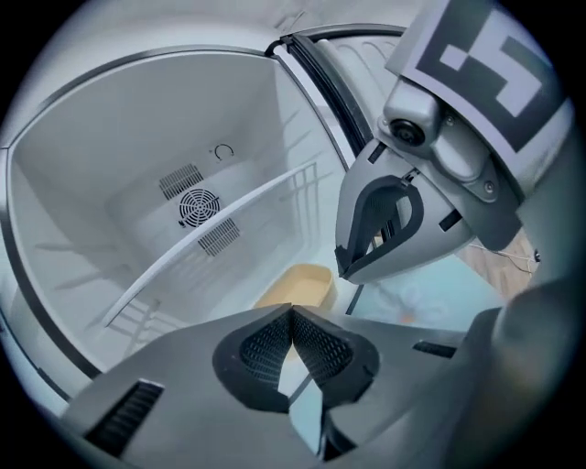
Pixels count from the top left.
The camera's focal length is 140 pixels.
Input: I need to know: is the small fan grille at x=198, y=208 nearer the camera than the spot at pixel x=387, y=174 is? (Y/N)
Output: N
